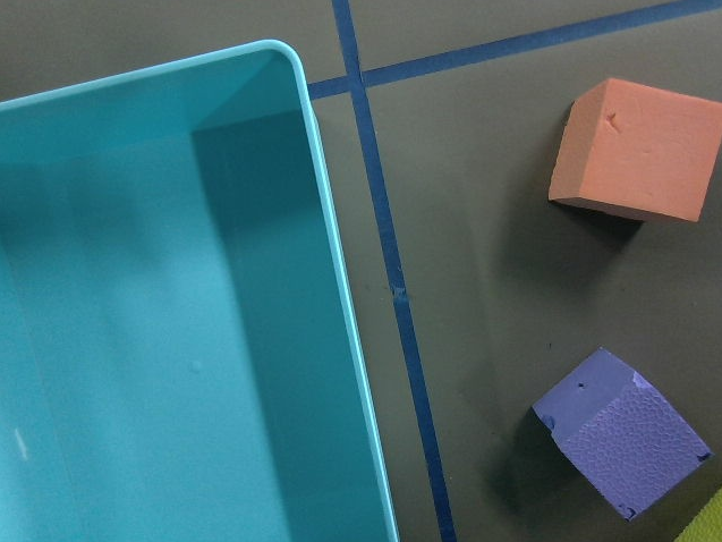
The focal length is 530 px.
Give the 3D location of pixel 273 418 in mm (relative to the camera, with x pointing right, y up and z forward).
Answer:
(-59, -100, 355)

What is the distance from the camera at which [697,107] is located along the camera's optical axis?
0.26 metres

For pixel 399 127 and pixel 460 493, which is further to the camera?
pixel 460 493

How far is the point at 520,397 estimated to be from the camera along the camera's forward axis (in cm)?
34.5

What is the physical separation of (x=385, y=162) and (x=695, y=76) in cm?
19.2

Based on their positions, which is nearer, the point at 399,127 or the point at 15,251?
the point at 399,127

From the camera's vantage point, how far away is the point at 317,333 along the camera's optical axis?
34.7cm

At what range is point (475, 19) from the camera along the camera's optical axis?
318 millimetres

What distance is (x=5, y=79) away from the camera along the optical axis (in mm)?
338

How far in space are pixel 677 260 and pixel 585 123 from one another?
0.373 feet

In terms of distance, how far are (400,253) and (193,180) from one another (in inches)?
5.54

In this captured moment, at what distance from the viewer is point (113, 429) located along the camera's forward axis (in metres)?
0.36

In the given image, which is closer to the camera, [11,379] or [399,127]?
[399,127]

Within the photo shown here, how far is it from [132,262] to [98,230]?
0.03 meters

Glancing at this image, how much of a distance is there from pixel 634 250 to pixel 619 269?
0.048 feet

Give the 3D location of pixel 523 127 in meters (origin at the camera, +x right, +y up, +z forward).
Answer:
(0.099, 0.088, 0.324)

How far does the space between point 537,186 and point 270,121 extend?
172 mm

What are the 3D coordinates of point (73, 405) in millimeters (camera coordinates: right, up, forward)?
(-198, -92, 362)

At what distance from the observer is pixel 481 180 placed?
0.33m

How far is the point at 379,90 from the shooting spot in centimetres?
32.6

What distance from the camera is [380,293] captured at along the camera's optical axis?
34.2cm
